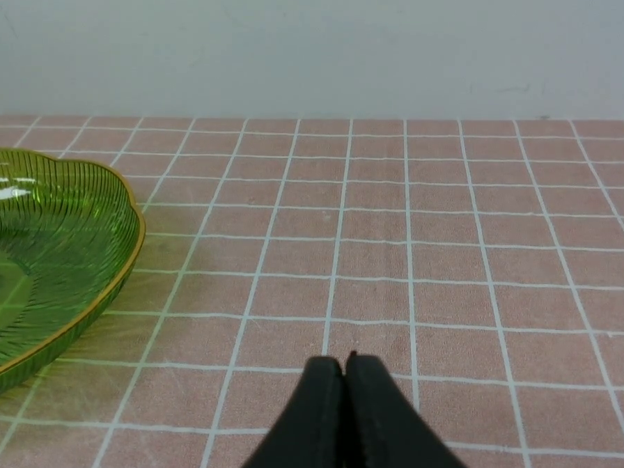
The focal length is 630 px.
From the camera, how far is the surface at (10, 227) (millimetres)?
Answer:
465 mm
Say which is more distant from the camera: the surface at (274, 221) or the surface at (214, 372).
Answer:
the surface at (274, 221)
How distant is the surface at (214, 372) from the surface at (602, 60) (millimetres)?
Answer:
447 mm
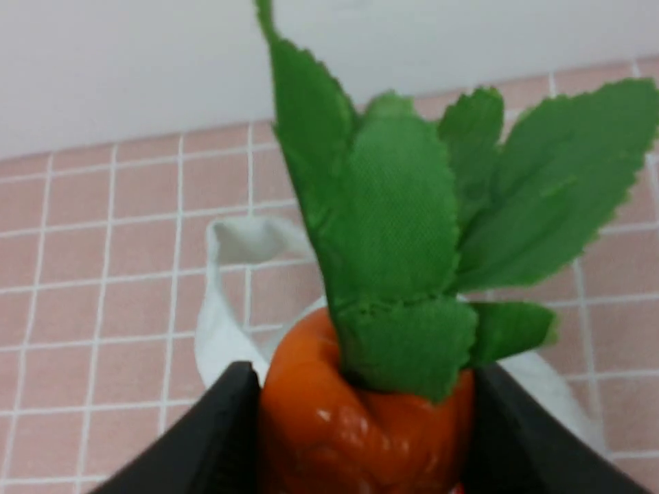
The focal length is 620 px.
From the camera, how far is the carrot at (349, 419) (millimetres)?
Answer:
85 mm
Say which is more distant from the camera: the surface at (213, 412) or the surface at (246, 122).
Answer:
the surface at (246, 122)
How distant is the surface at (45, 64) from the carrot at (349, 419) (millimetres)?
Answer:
334 mm
